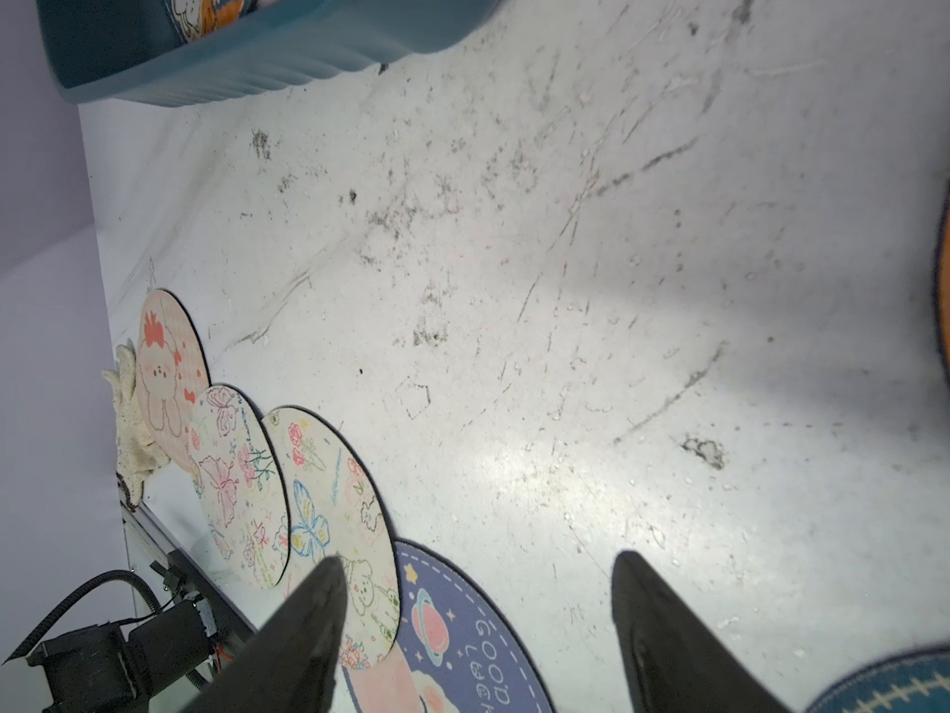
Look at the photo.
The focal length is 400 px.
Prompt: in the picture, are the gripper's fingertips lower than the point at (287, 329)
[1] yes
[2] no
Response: 1

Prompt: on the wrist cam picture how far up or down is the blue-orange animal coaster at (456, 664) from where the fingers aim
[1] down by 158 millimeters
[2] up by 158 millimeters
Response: 1

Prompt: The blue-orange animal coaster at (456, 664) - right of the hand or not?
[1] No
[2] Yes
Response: 1

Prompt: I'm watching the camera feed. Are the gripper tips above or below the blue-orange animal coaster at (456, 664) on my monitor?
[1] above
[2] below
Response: 1

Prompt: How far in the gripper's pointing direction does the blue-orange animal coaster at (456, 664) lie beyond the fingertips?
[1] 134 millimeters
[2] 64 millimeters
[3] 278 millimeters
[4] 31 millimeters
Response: 2

